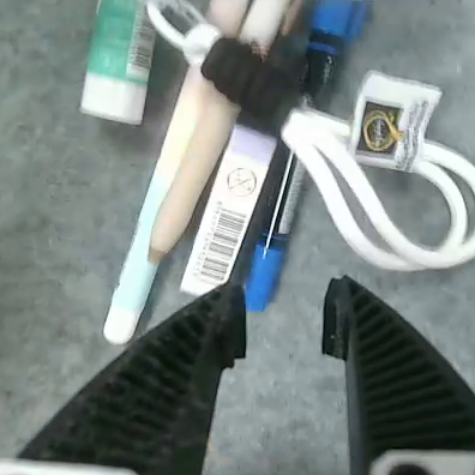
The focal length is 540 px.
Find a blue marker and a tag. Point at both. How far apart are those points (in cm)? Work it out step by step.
Blue marker: pixel (338, 19), depth ≈ 17.3 cm
Tag: pixel (394, 108), depth ≈ 16.6 cm
Gap in the image plane ≈ 3.4 cm
Depth gap = 17.3 - 16.6 = 0.7 cm
Total distance = sqrt(gap in the image plane^2 + depth gap^2) = sqrt(3.4^2 + 0.7^2) = 3.5 cm
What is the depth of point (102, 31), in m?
0.174
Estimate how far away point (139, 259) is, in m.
0.195
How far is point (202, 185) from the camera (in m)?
0.188
